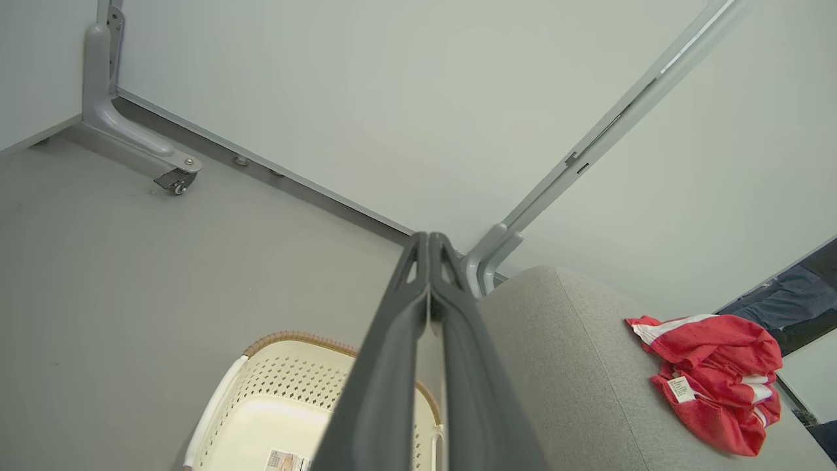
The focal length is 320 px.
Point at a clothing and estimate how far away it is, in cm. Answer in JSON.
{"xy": [713, 379], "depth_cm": 44.0}
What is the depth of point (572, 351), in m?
0.505
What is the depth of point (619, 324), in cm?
55.8
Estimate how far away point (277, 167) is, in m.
0.770
